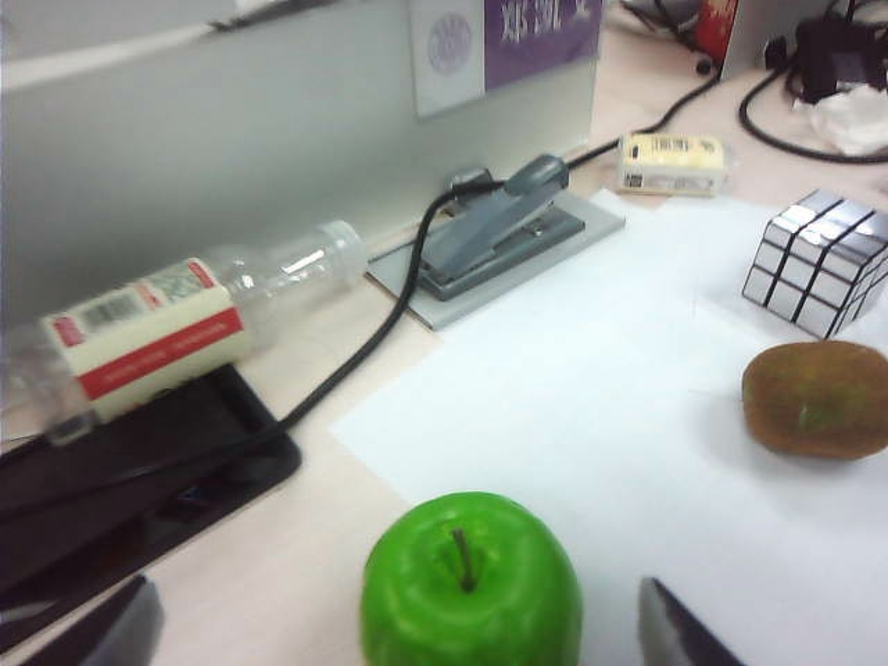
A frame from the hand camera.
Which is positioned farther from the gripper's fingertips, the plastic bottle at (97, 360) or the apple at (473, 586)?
the plastic bottle
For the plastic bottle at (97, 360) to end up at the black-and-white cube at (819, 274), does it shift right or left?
right
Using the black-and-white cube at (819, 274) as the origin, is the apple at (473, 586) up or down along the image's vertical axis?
down
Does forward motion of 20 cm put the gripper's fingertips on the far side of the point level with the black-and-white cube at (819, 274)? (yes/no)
no
